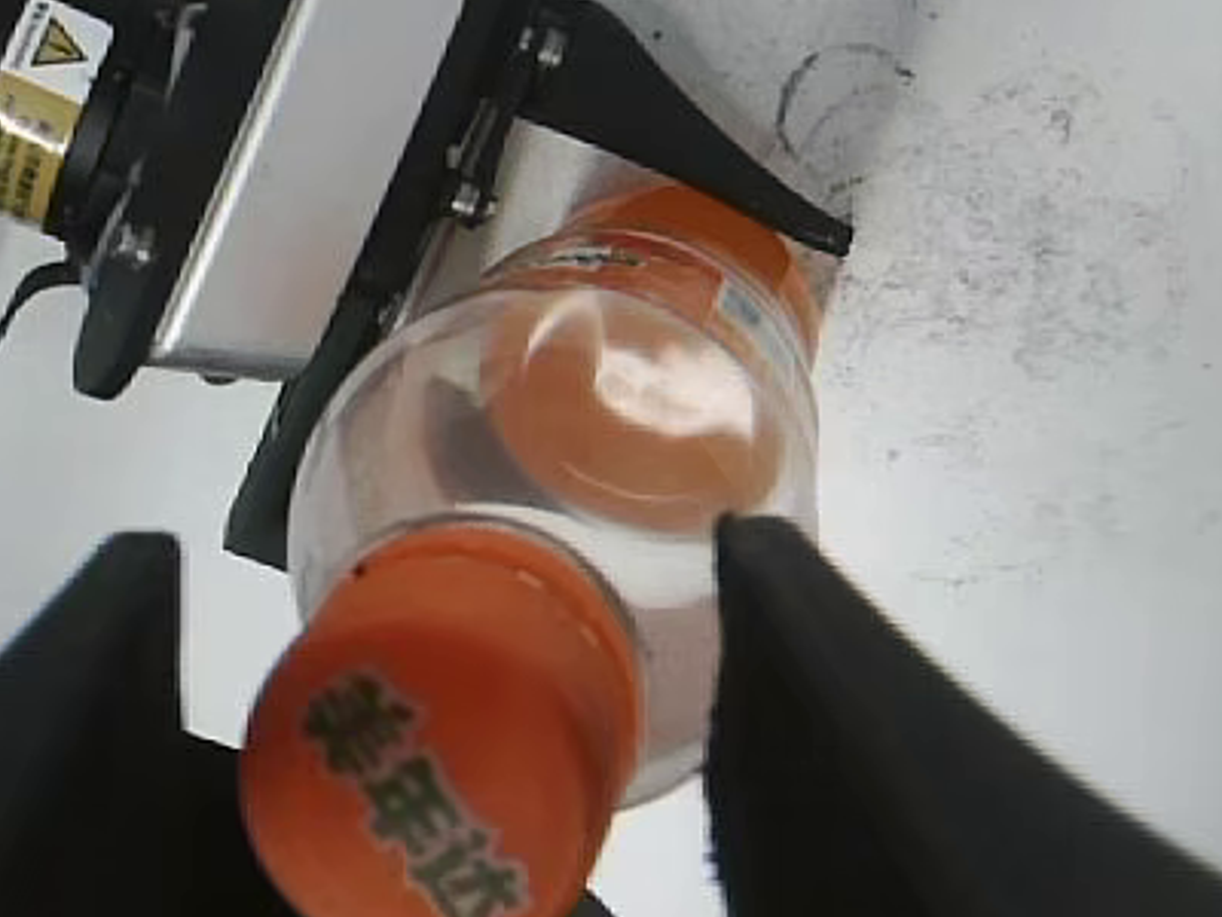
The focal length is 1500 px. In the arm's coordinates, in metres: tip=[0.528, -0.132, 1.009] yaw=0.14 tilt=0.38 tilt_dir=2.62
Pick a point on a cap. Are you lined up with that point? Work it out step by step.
Cap: at (441, 771)
Where the gripper would land: (447, 644)
Offset right in the image ~ 0.005 m
Offset up in the image ~ -0.003 m
Image right, in the arm's axes = (cos(yaw), sin(yaw)) = (cos(0.14), sin(0.14)) = (0.990, 0.140)
Image up, in the arm's axes = (-sin(yaw), cos(yaw)) = (-0.140, 0.990)
Move = offset right * image right + offset up * image up = 0.005 * (0.990, 0.140) + (-0.003) * (-0.140, 0.990) = (0.005, -0.002) m
New position = tip + move = (0.528, -0.132) + (0.005, -0.002) = (0.533, -0.134) m
Length of the move = sqrt(0.005**2 + (-0.002)**2) = 0.005 m
Lined up (within 0.02 m)? 0.005 < 0.02, so yes
